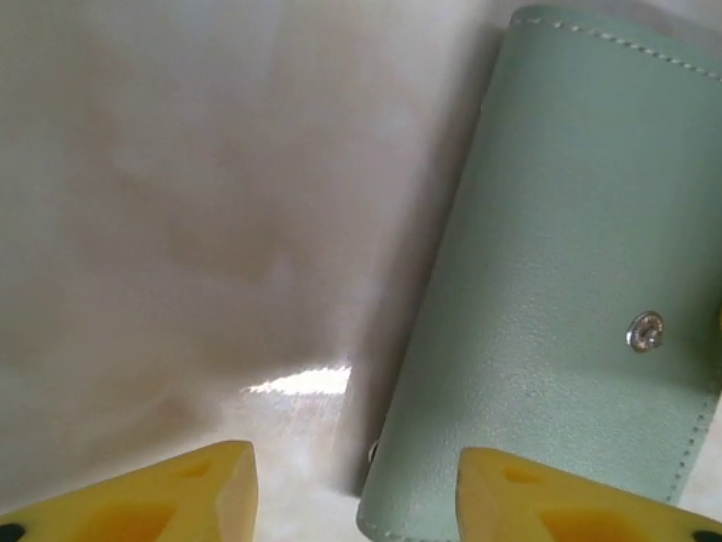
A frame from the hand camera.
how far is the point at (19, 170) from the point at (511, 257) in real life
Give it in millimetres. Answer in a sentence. In the real scene, the point at (511, 257) and the point at (19, 170) are separated by 81 mm, point to point.
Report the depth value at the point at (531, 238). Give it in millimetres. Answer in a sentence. The point at (531, 238) is at a depth of 102 mm.
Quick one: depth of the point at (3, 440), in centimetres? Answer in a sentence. From where the picture was taken, the point at (3, 440) is about 8.8 cm away.
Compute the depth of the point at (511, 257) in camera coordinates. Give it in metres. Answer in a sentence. Looking through the camera, the point at (511, 257) is about 0.103 m away.
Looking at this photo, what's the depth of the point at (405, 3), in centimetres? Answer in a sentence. Measured from the camera, the point at (405, 3) is 9.7 cm away.
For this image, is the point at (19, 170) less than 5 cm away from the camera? Nope.
